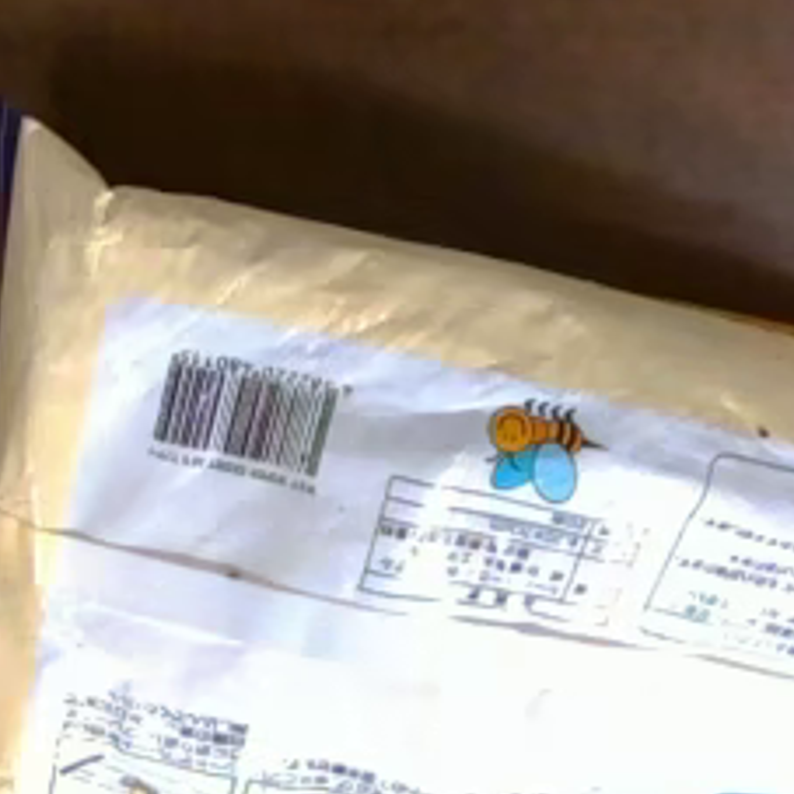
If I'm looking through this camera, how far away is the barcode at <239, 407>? The barcode at <239, 407> appears at a camera distance of 165 mm.
